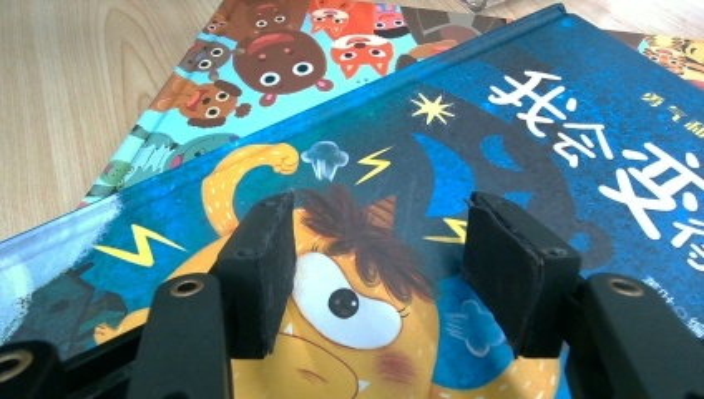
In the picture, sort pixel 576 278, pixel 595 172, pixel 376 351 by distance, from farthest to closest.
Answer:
pixel 595 172 > pixel 376 351 > pixel 576 278

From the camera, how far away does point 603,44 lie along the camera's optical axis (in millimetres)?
161

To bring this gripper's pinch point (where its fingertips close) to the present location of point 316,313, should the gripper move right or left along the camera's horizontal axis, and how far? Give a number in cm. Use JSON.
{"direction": "left", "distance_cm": 1.9}

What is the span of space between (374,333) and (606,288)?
0.06m

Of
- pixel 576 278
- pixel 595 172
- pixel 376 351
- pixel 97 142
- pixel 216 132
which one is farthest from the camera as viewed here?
pixel 97 142

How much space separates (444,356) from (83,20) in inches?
10.85

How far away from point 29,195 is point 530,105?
21.4cm

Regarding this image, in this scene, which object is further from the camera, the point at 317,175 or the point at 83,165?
the point at 83,165

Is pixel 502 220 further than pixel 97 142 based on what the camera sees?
No

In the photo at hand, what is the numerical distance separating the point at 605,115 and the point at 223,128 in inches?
5.92

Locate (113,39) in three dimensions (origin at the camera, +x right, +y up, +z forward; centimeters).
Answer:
(-14.1, 9.5, 21.2)

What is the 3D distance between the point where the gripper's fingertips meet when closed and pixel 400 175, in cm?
2.1

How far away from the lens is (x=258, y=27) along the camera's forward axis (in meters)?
0.18

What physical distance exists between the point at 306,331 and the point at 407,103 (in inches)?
3.64

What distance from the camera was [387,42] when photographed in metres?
0.17

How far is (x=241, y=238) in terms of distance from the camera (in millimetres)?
72

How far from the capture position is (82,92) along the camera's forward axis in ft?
0.62

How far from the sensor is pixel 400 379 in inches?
3.61

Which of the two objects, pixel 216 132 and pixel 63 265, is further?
pixel 216 132

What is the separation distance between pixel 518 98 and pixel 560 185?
4.2 centimetres

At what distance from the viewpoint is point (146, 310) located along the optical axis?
0.10m

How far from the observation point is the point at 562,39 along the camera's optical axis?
6.43 inches

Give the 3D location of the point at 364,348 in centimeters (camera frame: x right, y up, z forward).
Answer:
(0.3, -4.0, 9.6)

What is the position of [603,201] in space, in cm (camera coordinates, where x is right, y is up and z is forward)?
(8.3, -0.1, 11.8)

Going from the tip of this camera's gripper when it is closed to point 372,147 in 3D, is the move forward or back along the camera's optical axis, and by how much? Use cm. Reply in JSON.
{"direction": "forward", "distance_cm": 1.9}

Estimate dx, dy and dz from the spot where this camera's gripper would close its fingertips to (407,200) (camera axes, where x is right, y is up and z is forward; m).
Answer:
(0.010, 0.006, 0.007)

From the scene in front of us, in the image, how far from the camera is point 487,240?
3.21 inches
